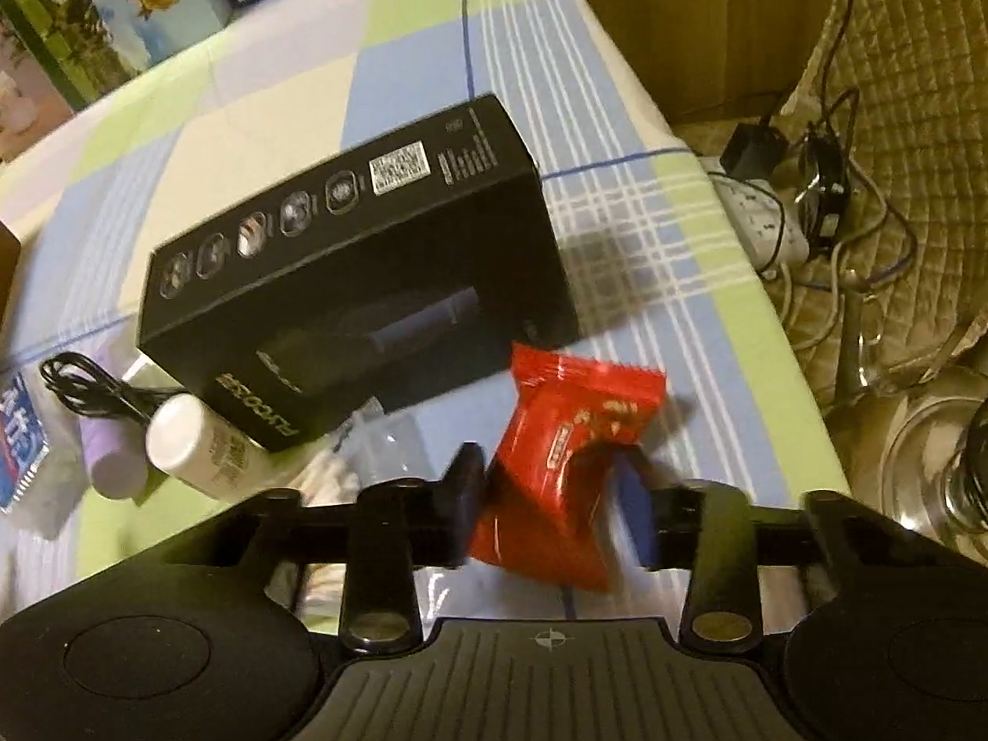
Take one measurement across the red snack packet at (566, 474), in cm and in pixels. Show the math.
True size ~ 5.7 cm
Opposite edges: (543, 580), (592, 360)
Size in pixels = sqrt((592 - 543)**2 + (580 - 360)**2) = 225 px
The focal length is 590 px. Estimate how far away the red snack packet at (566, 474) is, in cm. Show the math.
Distance from the camera = focal length * true size / size in pixels = 590 * 5.7 / 225 = 14.9 cm
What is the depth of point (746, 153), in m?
0.59
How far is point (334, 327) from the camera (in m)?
0.16
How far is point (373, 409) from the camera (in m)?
0.19
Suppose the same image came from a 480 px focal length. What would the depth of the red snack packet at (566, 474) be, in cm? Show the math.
Distance from the camera = focal length * true size / size in pixels = 480 * 5.7 / 225 = 12.2 cm
